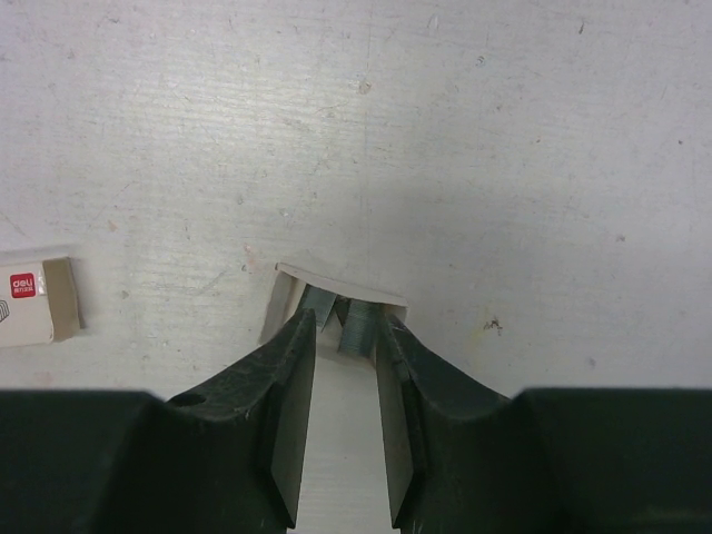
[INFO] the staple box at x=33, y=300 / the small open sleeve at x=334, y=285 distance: 107mm
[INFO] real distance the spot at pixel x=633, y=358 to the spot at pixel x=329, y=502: 145mm
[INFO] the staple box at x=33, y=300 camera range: 154mm
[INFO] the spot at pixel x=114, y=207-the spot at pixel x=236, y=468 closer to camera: the spot at pixel x=236, y=468
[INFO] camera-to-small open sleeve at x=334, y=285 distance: 171mm
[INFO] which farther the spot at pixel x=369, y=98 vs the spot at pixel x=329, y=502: the spot at pixel x=329, y=502
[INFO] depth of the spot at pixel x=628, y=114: 163mm
